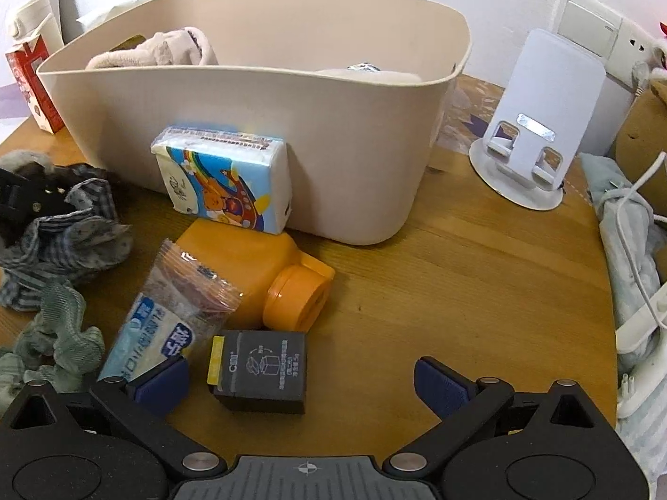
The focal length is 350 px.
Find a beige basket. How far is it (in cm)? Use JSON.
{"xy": [357, 136], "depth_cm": 13.5}
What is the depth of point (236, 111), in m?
0.141
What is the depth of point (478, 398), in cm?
7.8
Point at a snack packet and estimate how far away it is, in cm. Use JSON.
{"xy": [168, 315], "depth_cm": 15.5}
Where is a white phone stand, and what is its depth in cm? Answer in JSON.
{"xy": [540, 122], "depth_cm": 19.2}
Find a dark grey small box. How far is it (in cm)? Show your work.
Position in the image: (262, 371)
Edge pixels: (209, 369), (306, 373)
Size in pixels = √((306 - 209)² + (373 - 369)²) = 97 px
Real size ≈ 4.3 cm
Depth = focal length × real size / size in pixels = 350 × 4.3 / 97 = 15.5 cm
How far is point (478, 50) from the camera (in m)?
0.338
